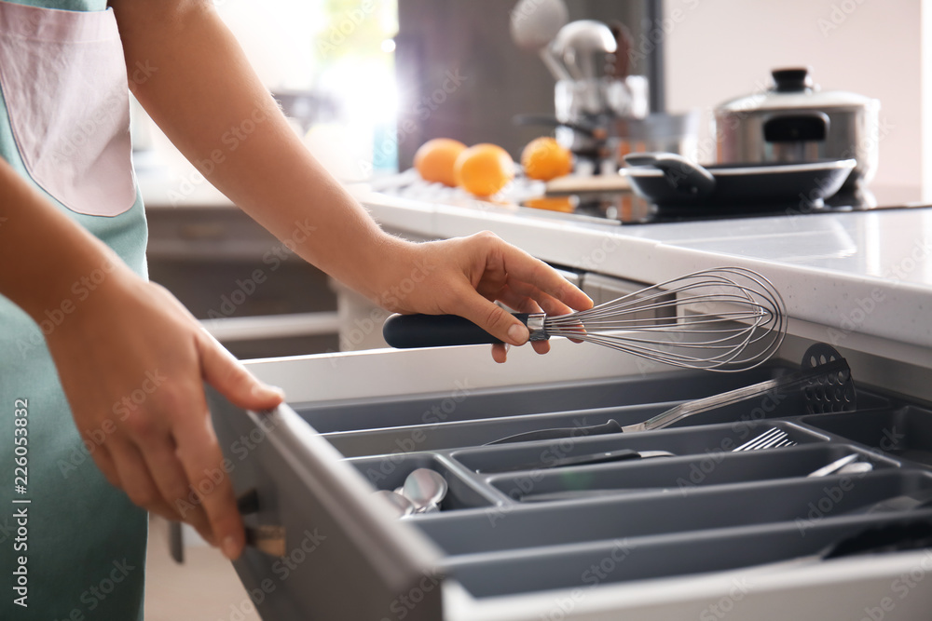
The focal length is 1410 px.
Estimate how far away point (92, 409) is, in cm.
90.5
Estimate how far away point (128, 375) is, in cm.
89.6
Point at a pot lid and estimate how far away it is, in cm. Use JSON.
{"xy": [796, 95], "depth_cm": 168.4}
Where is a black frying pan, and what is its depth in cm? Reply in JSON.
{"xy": [733, 181], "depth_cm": 146.0}
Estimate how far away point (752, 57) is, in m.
2.609
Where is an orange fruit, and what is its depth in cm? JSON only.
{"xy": [484, 168], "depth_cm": 201.0}
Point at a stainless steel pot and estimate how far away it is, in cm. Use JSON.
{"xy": [800, 126], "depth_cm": 169.5}
